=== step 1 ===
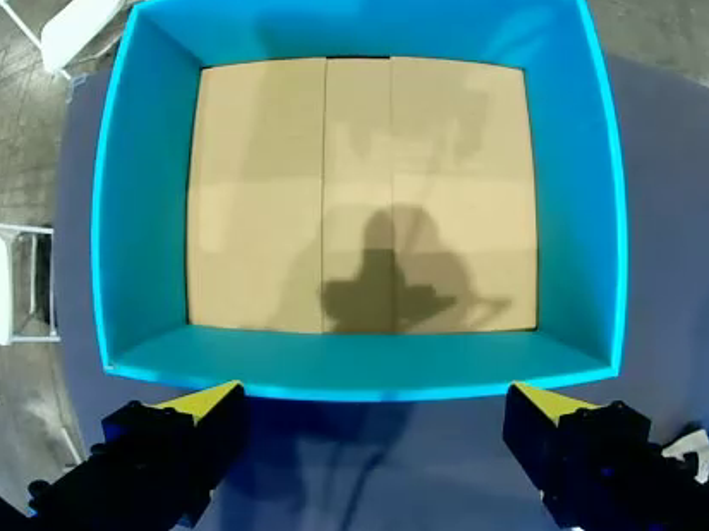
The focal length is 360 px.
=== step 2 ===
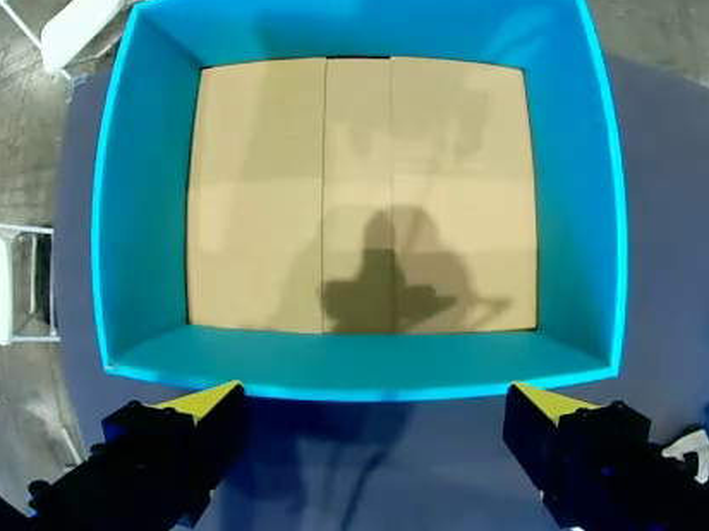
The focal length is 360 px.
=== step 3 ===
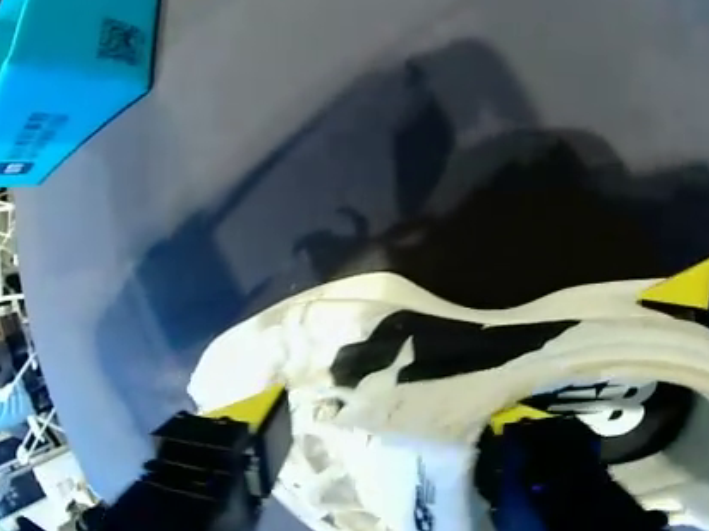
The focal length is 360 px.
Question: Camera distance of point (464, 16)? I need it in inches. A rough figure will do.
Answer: 6 inches

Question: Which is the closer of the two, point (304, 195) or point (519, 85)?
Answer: Point (519, 85)

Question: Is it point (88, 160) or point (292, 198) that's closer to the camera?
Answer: Point (292, 198)

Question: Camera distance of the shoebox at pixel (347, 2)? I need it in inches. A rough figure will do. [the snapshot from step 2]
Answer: 9 inches

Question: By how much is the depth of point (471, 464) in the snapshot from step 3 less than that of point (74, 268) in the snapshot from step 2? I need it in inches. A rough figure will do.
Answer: 11 inches

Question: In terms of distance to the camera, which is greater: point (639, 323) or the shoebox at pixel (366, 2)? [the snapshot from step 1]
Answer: Point (639, 323)

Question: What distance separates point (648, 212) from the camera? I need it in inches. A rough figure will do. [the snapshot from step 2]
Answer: 13 inches

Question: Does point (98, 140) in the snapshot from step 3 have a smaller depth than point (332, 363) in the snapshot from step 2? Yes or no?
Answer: No

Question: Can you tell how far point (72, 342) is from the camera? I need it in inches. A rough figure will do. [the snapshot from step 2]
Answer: 15 inches

